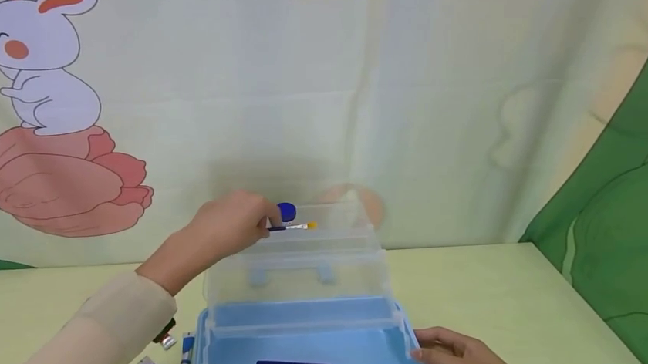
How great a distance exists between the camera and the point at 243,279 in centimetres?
68.1

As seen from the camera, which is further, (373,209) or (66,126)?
(373,209)

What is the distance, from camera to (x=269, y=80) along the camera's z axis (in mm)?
511

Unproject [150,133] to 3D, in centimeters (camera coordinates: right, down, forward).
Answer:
(-23.2, -7.1, 52.5)

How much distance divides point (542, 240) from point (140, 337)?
693 mm

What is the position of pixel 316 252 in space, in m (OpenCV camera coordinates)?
(-0.014, 0.129, 0.708)

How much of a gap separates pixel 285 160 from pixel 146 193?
0.22 m

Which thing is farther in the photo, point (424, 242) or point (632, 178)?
point (424, 242)

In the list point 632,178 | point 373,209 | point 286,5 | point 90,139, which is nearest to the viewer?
point 286,5

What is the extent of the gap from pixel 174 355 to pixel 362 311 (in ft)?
0.88

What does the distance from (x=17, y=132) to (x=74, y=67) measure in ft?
0.43

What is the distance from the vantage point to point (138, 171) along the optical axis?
561 millimetres

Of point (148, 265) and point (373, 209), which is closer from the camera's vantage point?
point (148, 265)

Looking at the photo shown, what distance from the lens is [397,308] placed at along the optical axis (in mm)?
567

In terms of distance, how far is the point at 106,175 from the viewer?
1.821 ft

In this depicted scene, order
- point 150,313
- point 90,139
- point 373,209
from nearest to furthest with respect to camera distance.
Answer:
point 150,313
point 90,139
point 373,209

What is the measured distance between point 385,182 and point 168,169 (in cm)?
34.0

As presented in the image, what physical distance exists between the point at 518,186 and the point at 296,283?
401 millimetres

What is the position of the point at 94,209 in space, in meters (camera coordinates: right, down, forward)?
(-0.346, 0.048, 0.593)

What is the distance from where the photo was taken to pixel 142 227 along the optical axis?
2.090ft

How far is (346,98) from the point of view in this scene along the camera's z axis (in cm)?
56.3

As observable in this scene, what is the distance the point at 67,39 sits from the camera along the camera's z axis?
0.42 m

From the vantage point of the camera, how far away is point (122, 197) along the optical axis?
587mm
